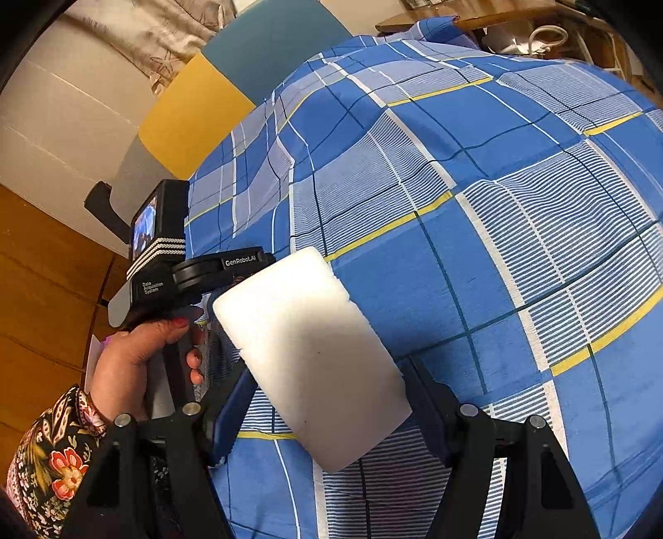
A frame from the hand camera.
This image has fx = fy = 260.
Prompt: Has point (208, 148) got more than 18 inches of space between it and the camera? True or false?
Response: True.

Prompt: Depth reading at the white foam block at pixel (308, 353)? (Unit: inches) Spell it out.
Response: Four inches.

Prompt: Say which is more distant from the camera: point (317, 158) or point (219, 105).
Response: Point (219, 105).

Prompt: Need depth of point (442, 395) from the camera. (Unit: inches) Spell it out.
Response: Three inches.

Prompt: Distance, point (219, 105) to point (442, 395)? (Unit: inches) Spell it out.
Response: Thirty-four inches.

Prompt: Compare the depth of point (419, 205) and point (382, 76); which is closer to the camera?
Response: Point (419, 205).

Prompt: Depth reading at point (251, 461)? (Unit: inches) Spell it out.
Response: Eight inches.

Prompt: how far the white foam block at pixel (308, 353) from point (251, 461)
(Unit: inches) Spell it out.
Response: Seven inches.

